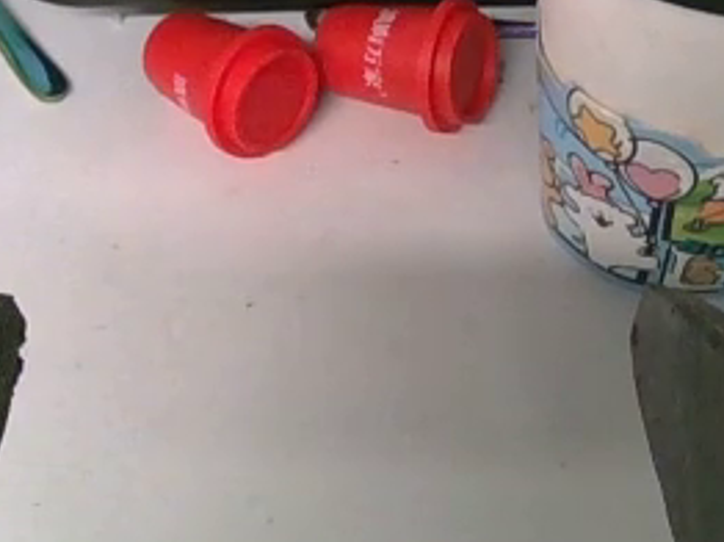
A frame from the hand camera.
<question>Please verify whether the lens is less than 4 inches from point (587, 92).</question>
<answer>No.</answer>
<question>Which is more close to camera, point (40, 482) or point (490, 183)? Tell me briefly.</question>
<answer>Comparing point (40, 482) and point (490, 183), the smaller distance from the camera belongs to point (40, 482).</answer>
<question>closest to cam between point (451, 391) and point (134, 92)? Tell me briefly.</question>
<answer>Comparing point (451, 391) with point (134, 92), the nearer to the camera is point (451, 391).</answer>
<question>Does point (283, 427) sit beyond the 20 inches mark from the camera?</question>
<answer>No.</answer>
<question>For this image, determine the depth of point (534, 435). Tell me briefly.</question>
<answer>From where the picture was taken, point (534, 435) is about 9.7 inches away.</answer>
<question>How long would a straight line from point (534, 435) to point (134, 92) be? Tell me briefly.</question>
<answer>The actual distance between point (534, 435) and point (134, 92) is close to 5.9 inches.</answer>
